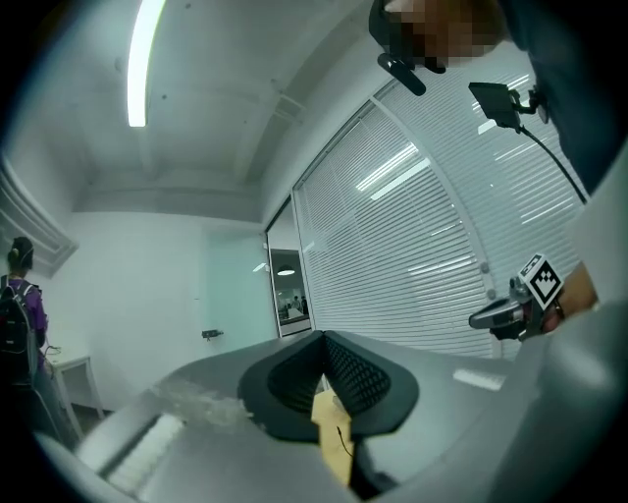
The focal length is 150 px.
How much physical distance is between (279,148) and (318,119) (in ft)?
3.054

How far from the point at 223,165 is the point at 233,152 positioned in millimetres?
313

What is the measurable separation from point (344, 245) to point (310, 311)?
2.035ft

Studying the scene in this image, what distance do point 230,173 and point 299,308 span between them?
263.9 centimetres

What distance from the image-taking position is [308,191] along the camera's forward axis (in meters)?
1.277

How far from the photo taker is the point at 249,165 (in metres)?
1.987

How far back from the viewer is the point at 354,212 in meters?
0.884

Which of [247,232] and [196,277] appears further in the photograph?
[247,232]

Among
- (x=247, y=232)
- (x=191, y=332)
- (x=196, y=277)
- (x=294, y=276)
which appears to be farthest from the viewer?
(x=294, y=276)

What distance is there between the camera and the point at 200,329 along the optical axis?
1.262 meters

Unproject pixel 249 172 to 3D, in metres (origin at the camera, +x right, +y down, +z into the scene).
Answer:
(-1.182, -1.403, 2.246)

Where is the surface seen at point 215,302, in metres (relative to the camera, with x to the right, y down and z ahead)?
(-1.182, 0.565, 1.460)

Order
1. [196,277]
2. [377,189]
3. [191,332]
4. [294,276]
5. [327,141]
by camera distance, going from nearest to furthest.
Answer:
[377,189] → [327,141] → [191,332] → [196,277] → [294,276]

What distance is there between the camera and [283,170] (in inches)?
64.92

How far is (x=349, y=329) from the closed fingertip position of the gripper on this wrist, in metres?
0.898

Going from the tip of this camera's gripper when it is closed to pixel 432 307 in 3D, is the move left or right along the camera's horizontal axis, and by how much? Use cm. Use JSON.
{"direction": "right", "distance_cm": 48.2}

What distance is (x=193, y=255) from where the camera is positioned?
147.9 cm

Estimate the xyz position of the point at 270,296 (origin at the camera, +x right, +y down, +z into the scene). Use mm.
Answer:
(-628, 569, 1860)

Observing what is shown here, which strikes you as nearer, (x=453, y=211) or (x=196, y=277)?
(x=453, y=211)

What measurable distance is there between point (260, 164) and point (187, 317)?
7.959 ft

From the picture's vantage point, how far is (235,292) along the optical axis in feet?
5.334

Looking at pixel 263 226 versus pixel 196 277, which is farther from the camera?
pixel 263 226

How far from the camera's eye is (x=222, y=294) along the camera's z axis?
1535 mm

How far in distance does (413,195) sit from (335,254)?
1.963 feet

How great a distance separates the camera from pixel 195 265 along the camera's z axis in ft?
4.791

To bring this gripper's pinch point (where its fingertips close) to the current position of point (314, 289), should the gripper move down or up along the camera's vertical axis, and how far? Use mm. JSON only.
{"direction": "down", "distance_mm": 233}

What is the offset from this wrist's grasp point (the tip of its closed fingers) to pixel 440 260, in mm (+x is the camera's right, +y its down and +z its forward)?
(498, -22, 401)
